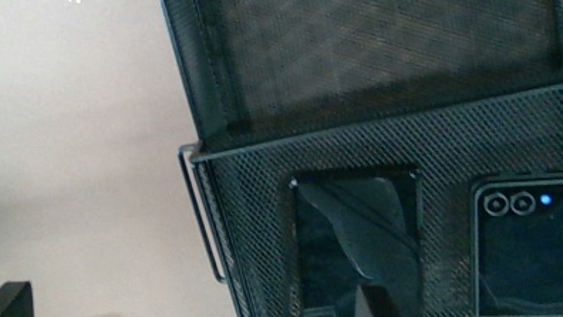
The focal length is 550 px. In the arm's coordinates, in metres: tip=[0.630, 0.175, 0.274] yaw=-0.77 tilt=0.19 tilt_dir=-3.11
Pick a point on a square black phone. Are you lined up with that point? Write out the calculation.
Square black phone: pixel (543, 228)
Spot straight below the gripper: (266, 87)
Offset right in the image ≈ 0.157 m
Offset up in the image ≈ -0.040 m
Image right, in the arm's axes = (cos(yaw), sin(yaw)) = (cos(-0.77), sin(-0.77)) = (0.718, -0.696)
Image up, in the arm's axes = (-sin(yaw), cos(yaw)) = (0.696, 0.718)
Move = offset right * image right + offset up * image up = 0.157 * (0.718, -0.696) + (-0.040) * (0.696, 0.718) = (0.085, -0.138) m
Goal = tip + move = (0.630, 0.175) + (0.085, -0.138) = (0.715, 0.037) m
Length of the move = sqrt(0.085^2 + (-0.138)^2) = 0.162 m
Lined up (within 0.02 m)? 0.162 >= 0.02, so no
